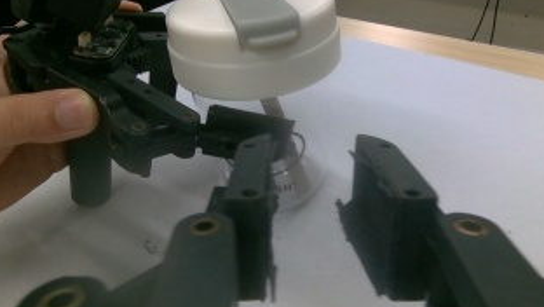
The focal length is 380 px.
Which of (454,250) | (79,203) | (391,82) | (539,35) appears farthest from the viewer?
(539,35)

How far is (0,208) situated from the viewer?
19.6 cm

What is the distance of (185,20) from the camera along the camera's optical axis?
16.2 cm

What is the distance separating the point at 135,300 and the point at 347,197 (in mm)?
180

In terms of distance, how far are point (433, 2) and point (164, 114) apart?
1.445 metres

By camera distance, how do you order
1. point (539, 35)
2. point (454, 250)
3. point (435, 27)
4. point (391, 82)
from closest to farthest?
point (454, 250) → point (391, 82) → point (539, 35) → point (435, 27)

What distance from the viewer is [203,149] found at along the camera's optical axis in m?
0.164

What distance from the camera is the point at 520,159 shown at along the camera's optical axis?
9.35 inches

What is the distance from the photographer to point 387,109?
295mm

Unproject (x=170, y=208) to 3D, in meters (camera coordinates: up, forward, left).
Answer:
(-0.033, 0.234, 0.062)

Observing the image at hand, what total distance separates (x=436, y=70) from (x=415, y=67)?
0.018m

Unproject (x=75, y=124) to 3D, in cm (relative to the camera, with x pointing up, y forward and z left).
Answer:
(1.1, 14.6, 7.5)

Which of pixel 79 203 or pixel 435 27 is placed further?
pixel 435 27

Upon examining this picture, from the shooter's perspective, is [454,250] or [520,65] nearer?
[454,250]

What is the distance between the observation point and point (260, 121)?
0.165m

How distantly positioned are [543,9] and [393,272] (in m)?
1.468

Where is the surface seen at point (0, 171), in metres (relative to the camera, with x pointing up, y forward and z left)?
(-0.009, 0.188, 0.133)

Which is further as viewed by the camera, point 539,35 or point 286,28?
point 539,35

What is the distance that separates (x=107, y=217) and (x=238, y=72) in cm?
13.6

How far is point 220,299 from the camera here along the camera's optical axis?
2.13 inches

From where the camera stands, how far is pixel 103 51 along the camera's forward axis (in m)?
0.166

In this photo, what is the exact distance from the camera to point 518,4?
47.24 inches

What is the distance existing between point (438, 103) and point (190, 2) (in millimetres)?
208
